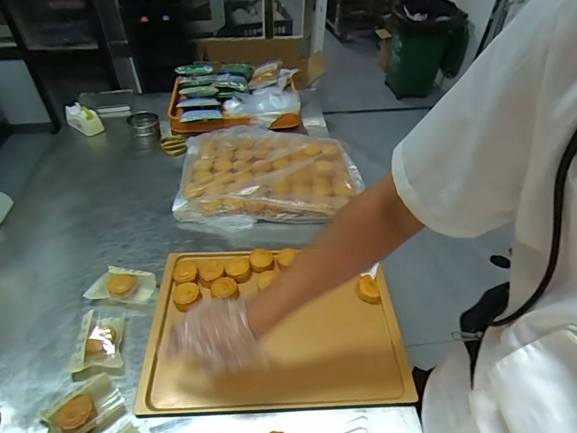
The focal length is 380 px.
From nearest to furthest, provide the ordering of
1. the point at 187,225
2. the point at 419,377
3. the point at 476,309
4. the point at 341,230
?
the point at 341,230 < the point at 476,309 < the point at 419,377 < the point at 187,225

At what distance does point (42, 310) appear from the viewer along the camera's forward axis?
2.264 feet

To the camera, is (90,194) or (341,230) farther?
(90,194)

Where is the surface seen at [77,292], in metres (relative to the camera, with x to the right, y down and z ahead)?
(-0.395, 0.143, 0.711)

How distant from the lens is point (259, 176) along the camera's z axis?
91.4 centimetres

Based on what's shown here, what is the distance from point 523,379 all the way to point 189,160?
853 millimetres

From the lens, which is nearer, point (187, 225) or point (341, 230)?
point (341, 230)

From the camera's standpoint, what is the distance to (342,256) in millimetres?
460

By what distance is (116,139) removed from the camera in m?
1.106

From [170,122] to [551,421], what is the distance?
1074 mm

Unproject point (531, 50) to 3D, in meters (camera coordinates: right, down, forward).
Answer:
(0.135, -0.092, 0.210)

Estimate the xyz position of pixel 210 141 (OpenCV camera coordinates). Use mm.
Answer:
(-210, -202, 1015)

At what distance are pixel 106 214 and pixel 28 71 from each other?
1730 millimetres

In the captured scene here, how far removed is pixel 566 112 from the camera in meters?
0.205

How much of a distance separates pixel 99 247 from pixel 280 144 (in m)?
0.514

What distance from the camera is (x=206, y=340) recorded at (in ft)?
1.655

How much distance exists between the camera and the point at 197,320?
1.677 ft

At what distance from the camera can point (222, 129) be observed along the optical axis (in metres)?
1.046

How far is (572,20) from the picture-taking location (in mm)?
187

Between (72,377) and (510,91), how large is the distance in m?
0.694

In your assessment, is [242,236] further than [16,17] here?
No

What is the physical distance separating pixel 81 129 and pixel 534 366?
1177 millimetres

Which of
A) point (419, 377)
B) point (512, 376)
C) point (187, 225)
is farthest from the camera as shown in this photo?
point (187, 225)
